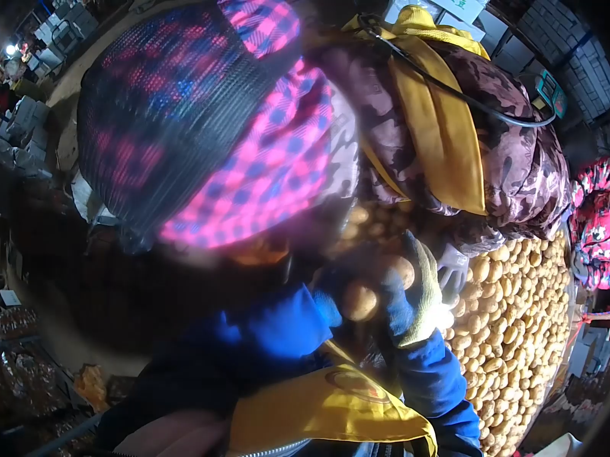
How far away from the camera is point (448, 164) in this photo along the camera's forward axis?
0.508 ft

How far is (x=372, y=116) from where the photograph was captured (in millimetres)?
166

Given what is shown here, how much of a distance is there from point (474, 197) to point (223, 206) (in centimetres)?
19.4

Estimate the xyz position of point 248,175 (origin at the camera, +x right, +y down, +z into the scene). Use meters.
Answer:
(-0.033, -0.031, 0.135)

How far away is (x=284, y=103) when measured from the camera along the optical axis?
0.134 m

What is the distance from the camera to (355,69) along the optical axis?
15.5 centimetres

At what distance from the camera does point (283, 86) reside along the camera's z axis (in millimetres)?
130

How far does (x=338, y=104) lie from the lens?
0.170m

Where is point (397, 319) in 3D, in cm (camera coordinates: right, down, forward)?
(11.1, 10.9, 25.2)

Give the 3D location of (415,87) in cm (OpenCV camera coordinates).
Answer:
(8.6, -10.7, 14.1)

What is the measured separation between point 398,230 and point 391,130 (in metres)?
0.498

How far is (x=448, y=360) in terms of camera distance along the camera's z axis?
0.802 ft

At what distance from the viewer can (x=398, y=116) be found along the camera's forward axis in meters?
0.158

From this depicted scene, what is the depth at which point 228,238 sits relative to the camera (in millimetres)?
204
